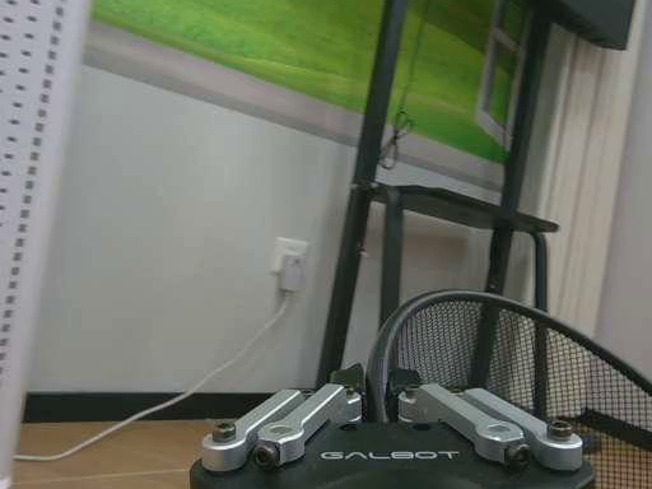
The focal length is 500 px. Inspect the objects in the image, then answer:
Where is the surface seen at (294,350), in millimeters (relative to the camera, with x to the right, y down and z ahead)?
(-76, 262, 1229)

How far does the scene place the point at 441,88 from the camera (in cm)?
139.1

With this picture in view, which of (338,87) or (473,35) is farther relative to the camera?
(473,35)

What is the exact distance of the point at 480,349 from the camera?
141.8cm

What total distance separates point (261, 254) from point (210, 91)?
36.9 centimetres

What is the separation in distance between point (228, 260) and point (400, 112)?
0.59m

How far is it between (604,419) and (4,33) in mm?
1774

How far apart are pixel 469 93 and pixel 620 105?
0.55m

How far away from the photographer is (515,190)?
1408mm

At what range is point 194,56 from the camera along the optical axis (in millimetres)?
1060

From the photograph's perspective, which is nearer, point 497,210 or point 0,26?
point 0,26

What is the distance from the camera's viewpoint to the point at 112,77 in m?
0.99

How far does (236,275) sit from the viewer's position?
1141mm

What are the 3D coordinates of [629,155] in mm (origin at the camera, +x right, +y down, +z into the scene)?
(1000, -292, 1612)

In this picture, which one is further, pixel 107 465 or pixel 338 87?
pixel 338 87

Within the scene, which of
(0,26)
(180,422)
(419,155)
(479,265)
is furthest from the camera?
(479,265)

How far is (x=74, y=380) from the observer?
992mm

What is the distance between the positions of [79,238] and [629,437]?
1.61 meters

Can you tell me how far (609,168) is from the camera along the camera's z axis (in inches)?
61.81

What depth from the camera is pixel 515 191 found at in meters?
1.41

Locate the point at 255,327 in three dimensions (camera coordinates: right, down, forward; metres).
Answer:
(-0.164, 0.195, 1.172)

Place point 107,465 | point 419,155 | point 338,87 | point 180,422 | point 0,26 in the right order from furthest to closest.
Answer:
point 419,155, point 338,87, point 180,422, point 107,465, point 0,26

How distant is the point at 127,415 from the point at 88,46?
28.48 inches
